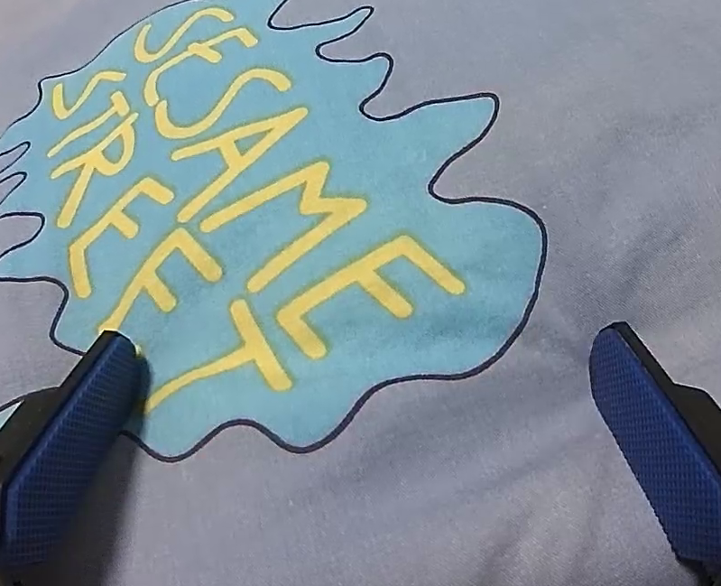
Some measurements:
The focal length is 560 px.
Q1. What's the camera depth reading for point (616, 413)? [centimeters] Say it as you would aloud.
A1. nine centimetres

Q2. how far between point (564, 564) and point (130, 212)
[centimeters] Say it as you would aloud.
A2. twelve centimetres

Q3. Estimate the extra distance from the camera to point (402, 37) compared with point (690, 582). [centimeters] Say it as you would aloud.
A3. seven centimetres

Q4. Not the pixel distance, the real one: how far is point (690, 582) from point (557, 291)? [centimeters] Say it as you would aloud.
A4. six centimetres

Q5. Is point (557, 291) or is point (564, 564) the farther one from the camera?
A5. point (557, 291)

